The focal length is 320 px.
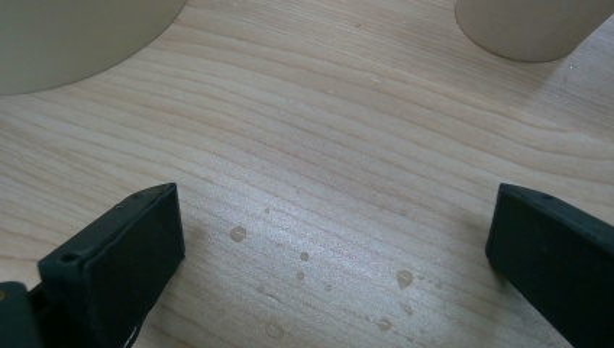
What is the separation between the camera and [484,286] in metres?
0.09

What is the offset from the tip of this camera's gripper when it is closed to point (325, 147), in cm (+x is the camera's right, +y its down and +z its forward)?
(-0.2, -1.6, 0.1)

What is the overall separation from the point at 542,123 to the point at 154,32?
163 millimetres

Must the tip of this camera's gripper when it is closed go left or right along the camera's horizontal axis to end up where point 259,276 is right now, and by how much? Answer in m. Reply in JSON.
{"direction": "left", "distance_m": 0.023}

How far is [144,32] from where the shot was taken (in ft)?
0.43

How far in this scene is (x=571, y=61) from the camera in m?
0.13

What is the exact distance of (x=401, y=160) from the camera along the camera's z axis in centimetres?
11.1

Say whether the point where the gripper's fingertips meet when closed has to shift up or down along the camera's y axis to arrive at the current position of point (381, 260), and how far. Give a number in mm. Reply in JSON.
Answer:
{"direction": "down", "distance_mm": 20}

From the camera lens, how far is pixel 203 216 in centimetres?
10.2

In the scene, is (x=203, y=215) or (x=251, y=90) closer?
(x=203, y=215)

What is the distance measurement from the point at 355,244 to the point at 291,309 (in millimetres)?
27

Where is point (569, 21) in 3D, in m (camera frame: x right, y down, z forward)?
(0.095, -0.055, 0.113)

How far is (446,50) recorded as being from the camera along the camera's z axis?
0.14 meters

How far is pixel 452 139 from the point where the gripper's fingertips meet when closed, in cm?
4.9

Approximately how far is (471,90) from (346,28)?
0.196 feet

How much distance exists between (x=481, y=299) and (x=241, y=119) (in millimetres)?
99

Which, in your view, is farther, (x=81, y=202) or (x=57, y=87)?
(x=57, y=87)

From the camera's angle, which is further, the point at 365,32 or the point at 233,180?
the point at 365,32

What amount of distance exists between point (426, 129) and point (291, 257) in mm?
68

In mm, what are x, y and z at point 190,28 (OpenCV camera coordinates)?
(-52, -66, 142)

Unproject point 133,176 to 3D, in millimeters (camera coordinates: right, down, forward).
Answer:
(-60, 1, 109)

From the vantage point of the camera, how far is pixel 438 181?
10.8cm

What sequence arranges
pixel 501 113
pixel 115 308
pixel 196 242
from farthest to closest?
1. pixel 501 113
2. pixel 196 242
3. pixel 115 308

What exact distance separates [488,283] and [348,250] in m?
0.04

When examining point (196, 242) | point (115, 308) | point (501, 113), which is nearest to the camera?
point (115, 308)

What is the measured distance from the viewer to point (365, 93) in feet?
0.41

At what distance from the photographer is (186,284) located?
3.67 inches
